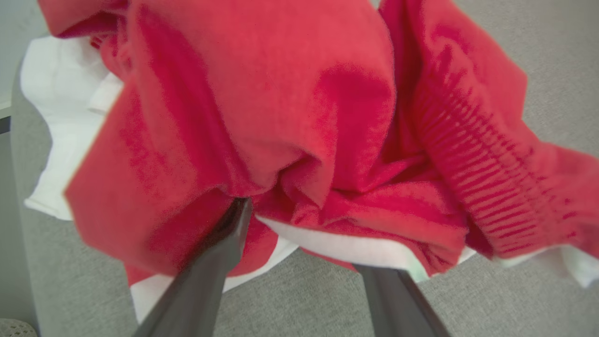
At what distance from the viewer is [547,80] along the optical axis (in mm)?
152

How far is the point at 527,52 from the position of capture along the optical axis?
0.161 m
